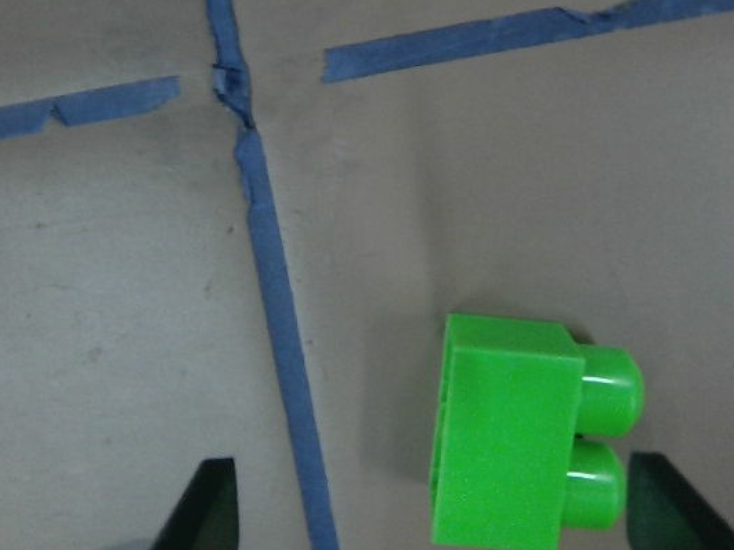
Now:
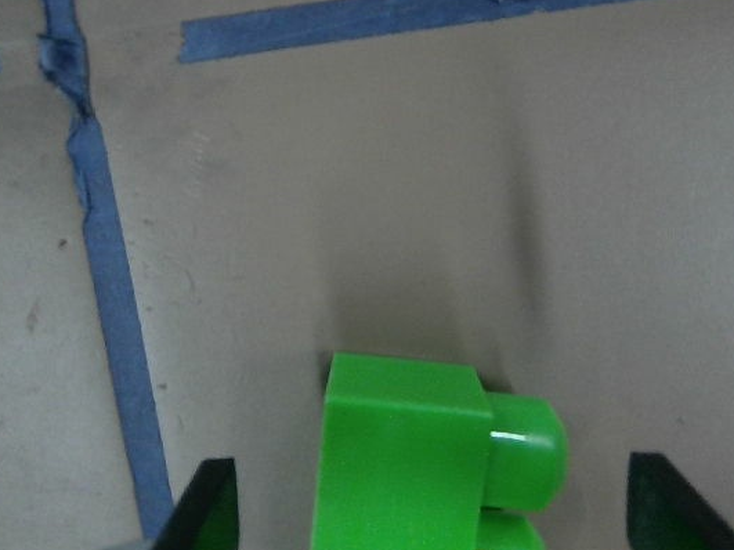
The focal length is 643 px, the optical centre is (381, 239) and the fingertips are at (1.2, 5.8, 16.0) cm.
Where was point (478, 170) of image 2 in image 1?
[568, 163]
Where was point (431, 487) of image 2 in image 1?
[535, 418]
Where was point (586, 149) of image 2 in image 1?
[659, 143]
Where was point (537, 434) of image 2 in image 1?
[618, 377]
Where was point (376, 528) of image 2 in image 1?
[489, 451]
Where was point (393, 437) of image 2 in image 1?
[505, 379]
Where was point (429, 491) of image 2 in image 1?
[533, 421]
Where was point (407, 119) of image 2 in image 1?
[508, 123]
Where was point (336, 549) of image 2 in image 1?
[460, 466]
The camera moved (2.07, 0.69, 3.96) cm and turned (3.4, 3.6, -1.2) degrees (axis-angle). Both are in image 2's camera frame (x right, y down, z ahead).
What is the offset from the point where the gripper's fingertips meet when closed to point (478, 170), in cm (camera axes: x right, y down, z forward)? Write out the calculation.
Same point in image 1: (568, 163)
Lens distortion: small
Without the rotation = (568, 163) rotated by (-3.4, -3.6, 1.2) degrees = (525, 206)
Parallax in x = 525 − 478 = 47 px
Pixels from centre = 525 − 381 = 144 px
Depth = (focal length × move right − pixels from centre × move ahead) ÷ parallax = (643 × 2.07 − 144 × 3.96) ÷ 47 = (1331.01 − 570.24) ÷ 47 = 760.77 ÷ 47 = 16.2 cm
Right of the camera = (x − centre x) × depth ÷ focal length = (478 − 381) × 16.2 ÷ 643 = 2.4 cm
Down from the camera = (y − centre y) × depth ÷ focal length = (170 − 239) × 16.2 ÷ 643 = -1.7 cm
From the fingertips = (right, down, depth) − fingertips = (2.4, -1.7, 16.2) − (1.2, 5.8, 16.0) = (1.2, -7.5, 0.2) cm
Between the fingers? no
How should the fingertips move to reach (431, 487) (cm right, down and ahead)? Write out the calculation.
Same point in image 1: (535, 418)
Lens distortion: small
Without the rotation = (535, 418) rotated by (-3.4, -3.6, 1.2) degrees = (491, 460)
Parallax in x = 491 − 431 = 60 px
Pixels from centre = 491 − 381 = 110 px
Depth = (focal length × move right − pixels from centre × move ahead) ÷ parallax = (643 × 2.07 − 110 × 3.96) ÷ 60 = (1331.01 − 435.6) ÷ 60 = 895.41 ÷ 60 = 14.9 cm
Right of the camera = (x − centre x) × depth ÷ focal length = (431 − 381) × 14.9 ÷ 643 = 1.2 cm
Down from the camera = (y − centre y) × depth ÷ focal length = (487 − 239) × 14.9 ÷ 643 = 5.7 cm
From the fingertips = (right, down, depth) − fingertips = (1.2, 5.7, 14.9) − (1.2, 5.8, 16.0) = (0.0, -0.1, -1.1) cm
Between the fingers? yes
